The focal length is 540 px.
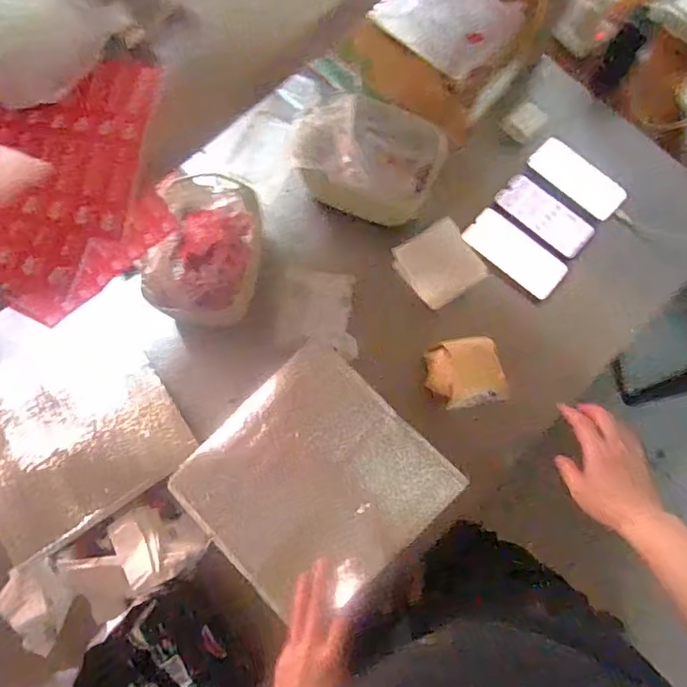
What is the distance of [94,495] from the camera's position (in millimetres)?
740

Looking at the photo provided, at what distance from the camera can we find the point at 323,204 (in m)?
0.854

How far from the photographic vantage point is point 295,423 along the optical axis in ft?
2.370

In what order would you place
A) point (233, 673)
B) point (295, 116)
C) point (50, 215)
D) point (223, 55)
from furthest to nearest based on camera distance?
point (295, 116) → point (233, 673) → point (223, 55) → point (50, 215)

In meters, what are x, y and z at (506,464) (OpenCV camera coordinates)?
(0.223, 0.168, 0.724)

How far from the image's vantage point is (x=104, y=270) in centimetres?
50.6

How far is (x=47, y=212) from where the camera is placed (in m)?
0.436

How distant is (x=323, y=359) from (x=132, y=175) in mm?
364

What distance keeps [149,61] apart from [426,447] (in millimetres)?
502

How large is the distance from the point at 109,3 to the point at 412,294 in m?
0.517

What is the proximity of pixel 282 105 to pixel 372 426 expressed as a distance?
0.508 metres

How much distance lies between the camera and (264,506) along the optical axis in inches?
27.49

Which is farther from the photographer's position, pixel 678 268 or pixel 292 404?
pixel 678 268

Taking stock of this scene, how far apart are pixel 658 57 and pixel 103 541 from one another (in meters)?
1.138

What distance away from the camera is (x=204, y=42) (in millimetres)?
492

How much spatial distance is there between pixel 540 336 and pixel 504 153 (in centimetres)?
32.5

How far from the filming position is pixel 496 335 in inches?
32.34

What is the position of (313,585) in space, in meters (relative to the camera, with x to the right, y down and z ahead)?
(-0.036, 0.297, 0.635)

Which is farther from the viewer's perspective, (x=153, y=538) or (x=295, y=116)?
(x=295, y=116)

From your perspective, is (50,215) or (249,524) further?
(249,524)

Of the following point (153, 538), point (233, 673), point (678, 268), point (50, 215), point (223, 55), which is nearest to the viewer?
point (50, 215)

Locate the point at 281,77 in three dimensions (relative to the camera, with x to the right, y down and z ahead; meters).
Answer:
(-0.058, -0.245, 0.518)

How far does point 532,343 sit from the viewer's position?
2.755ft
